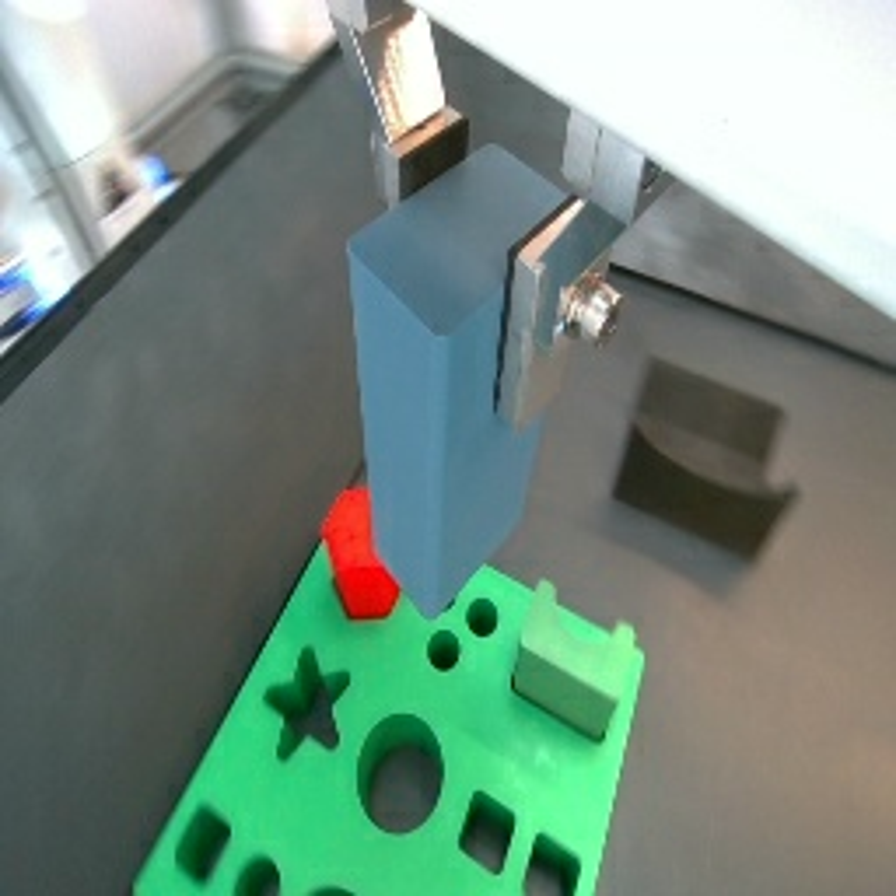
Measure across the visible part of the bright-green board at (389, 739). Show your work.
Real size ≈ 24.6 cm
Opposite edges: (225, 722), (622, 764)
Apparent size = √((622 − 225)² + (764 − 722)²) = 399 px
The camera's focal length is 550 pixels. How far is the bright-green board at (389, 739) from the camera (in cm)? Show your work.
Distance = focal length × real size ÷ apparent size = 550 × 24.6 ÷ 399 = 33.9 cm
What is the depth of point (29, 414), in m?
0.33
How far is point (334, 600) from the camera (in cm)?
38.3
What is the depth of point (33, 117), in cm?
45.1
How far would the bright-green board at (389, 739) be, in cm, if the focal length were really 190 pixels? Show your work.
Distance = focal length × real size ÷ apparent size = 190 × 24.6 ÷ 399 = 11.7 cm
